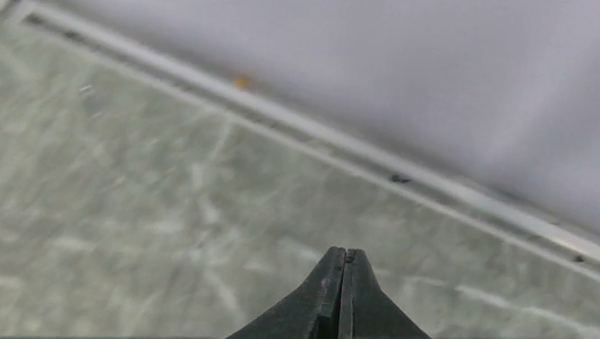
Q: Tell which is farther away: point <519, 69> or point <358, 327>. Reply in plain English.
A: Point <519, 69>, I'd say.
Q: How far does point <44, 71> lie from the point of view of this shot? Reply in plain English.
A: I'd say 34.8 centimetres.
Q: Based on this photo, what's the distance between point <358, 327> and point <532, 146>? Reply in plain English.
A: Best guess: 22.0 centimetres.
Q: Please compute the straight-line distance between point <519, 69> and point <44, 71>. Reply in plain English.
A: The distance is about 29.7 centimetres.
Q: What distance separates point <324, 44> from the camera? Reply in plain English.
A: Its depth is about 27.8 centimetres.
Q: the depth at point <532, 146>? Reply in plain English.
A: Approximately 26.3 centimetres.
